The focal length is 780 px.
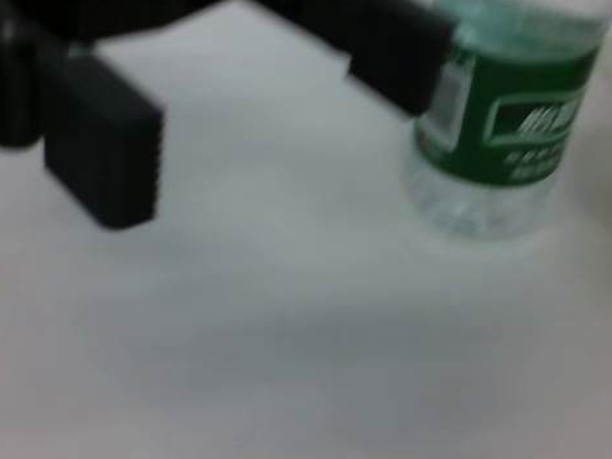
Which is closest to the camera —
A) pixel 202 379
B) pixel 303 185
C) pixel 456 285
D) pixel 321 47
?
pixel 202 379

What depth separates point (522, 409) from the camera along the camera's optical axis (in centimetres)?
25.6

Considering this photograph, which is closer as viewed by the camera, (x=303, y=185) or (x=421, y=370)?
(x=421, y=370)

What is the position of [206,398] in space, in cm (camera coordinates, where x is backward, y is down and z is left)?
(-25.4, 5.4, 3.2)

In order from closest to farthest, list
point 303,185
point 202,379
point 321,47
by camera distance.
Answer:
point 202,379 < point 303,185 < point 321,47

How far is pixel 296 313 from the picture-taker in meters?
0.281

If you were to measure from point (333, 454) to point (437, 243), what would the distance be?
0.102 metres

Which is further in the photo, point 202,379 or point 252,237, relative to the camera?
point 252,237

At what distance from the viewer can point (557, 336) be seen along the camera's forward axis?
277mm

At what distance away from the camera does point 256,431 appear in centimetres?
24.6

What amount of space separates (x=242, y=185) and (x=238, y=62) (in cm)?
9.5

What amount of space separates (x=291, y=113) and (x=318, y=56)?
5.3cm

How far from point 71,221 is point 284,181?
0.087 meters

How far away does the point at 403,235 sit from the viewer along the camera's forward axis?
0.311 meters

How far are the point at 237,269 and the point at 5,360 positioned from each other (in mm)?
84

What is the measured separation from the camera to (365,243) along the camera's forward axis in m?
0.307

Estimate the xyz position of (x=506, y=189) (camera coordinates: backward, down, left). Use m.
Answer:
(-0.291, -0.015, -0.075)

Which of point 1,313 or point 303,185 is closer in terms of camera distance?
point 1,313

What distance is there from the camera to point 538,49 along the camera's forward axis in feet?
0.829

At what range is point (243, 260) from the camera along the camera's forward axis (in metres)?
0.298

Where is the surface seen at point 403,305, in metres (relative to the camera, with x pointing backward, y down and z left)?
(-0.285, 0.028, -0.035)

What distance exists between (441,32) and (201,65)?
0.234 m

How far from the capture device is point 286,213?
12.49 inches
